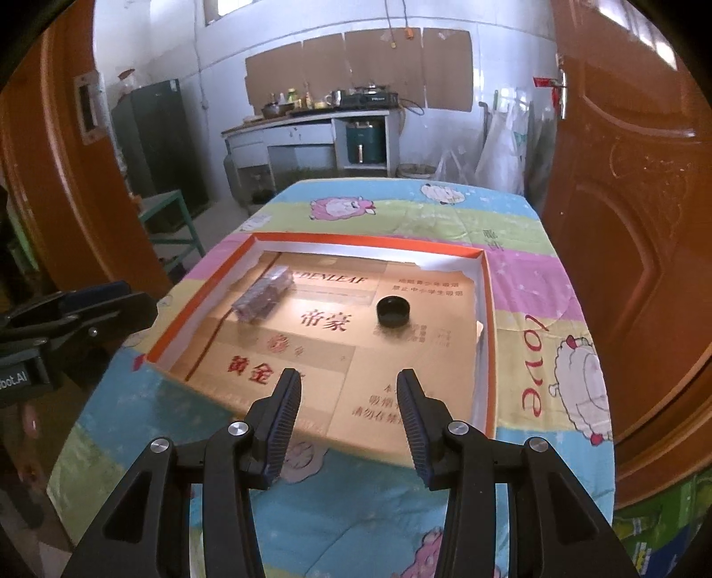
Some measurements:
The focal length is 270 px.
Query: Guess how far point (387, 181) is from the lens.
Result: 21.8 in.
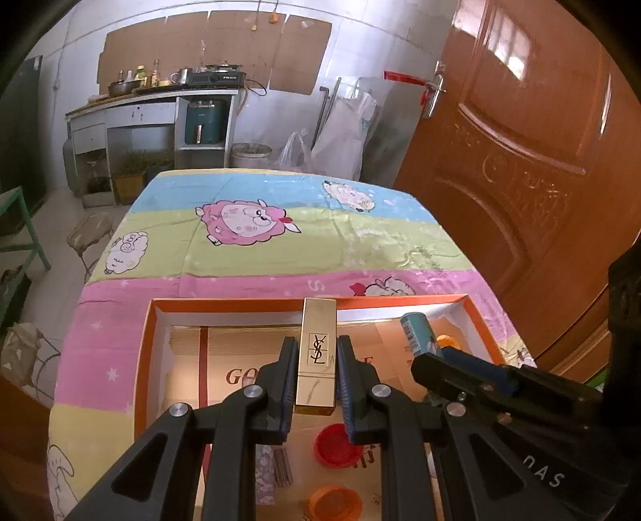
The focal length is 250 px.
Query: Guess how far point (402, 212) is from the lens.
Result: 16.8 in.
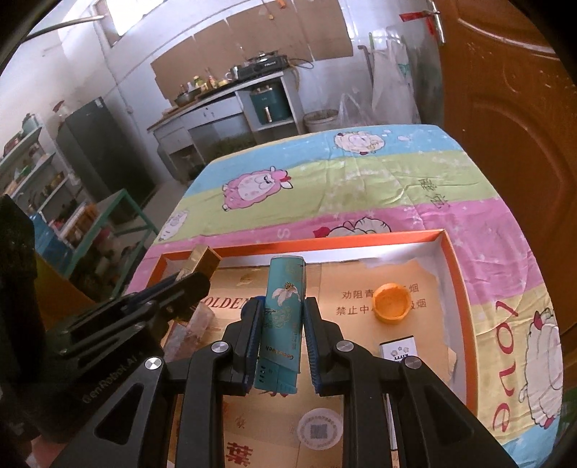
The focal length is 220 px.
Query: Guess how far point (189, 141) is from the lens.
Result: 60.2 in.
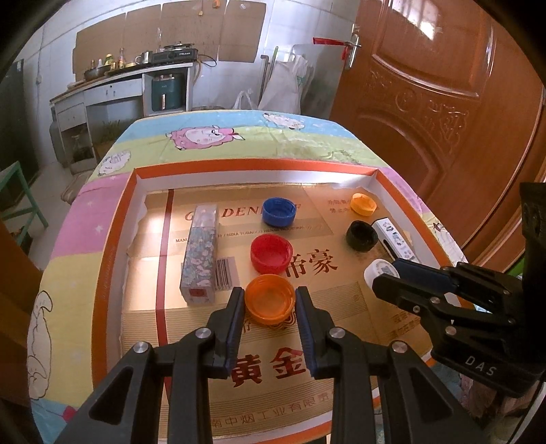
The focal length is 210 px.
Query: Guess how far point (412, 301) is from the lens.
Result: 4.1 in.
